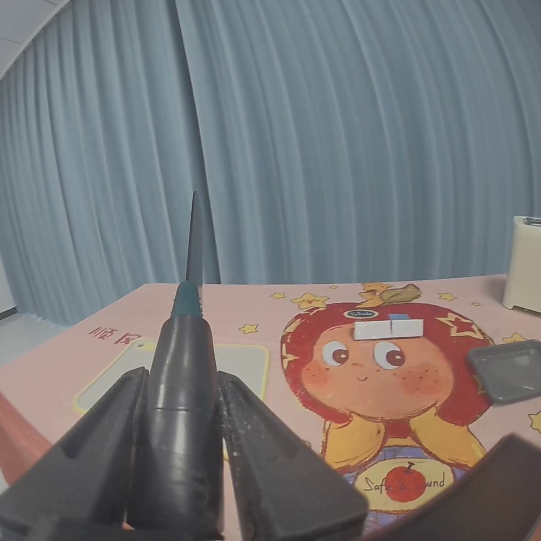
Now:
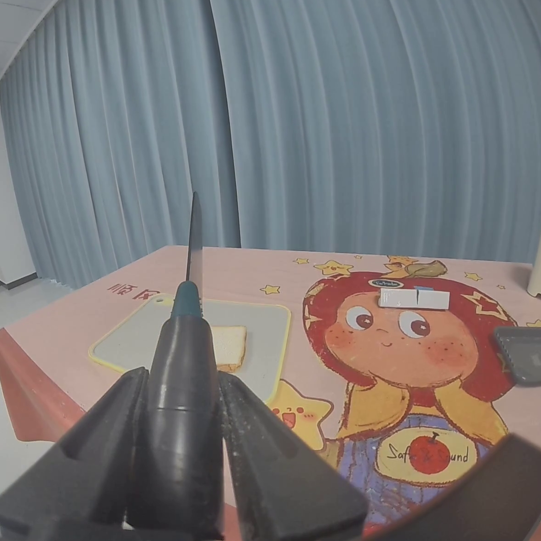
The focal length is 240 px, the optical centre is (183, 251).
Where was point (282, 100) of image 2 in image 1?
[254, 133]
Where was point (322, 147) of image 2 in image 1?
[294, 176]
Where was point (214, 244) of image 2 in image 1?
hidden
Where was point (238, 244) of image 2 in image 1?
[217, 278]
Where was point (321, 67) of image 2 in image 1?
[291, 99]
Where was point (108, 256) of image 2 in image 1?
[88, 291]
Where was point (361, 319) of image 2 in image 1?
[336, 354]
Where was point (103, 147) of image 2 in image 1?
[81, 181]
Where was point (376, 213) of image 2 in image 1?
[350, 236]
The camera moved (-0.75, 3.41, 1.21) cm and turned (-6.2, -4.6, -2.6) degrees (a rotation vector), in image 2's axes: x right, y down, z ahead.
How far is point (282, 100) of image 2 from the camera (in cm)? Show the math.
Match in image 1: (254, 133)
Lens distortion: too large to triangulate
Depth ~ 87.9 cm
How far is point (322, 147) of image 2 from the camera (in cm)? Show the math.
Match in image 1: (294, 176)
Lens distortion: too large to triangulate
Depth ~ 86.4 cm
